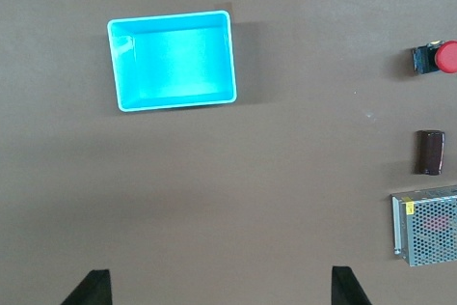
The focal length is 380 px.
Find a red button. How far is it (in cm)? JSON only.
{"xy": [452, 54], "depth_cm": 44.8}
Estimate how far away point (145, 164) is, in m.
0.54
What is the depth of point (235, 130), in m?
0.53
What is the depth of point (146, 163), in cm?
53.7
